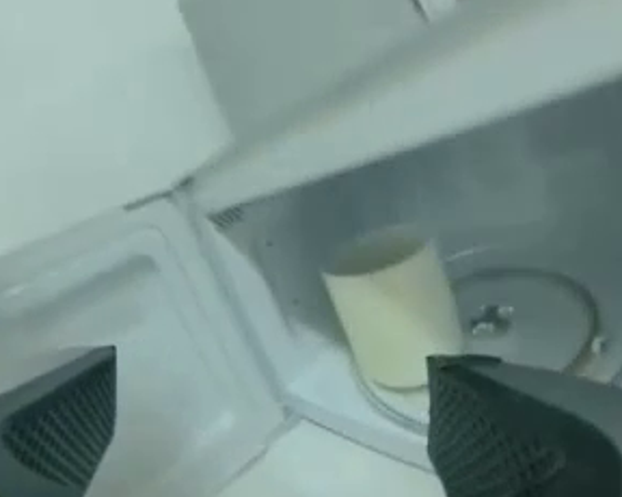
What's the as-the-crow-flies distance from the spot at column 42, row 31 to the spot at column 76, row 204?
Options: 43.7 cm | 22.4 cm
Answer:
43.7 cm
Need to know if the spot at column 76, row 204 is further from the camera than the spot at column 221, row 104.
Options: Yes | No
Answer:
No
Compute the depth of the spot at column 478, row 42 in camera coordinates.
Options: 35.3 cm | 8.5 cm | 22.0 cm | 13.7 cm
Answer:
8.5 cm
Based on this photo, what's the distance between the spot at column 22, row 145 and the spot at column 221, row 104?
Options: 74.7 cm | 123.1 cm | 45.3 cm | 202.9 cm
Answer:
45.3 cm
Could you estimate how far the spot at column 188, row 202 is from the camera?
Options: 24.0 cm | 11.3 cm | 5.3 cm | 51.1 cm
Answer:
24.0 cm
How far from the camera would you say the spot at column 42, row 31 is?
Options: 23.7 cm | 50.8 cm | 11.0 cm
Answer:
50.8 cm
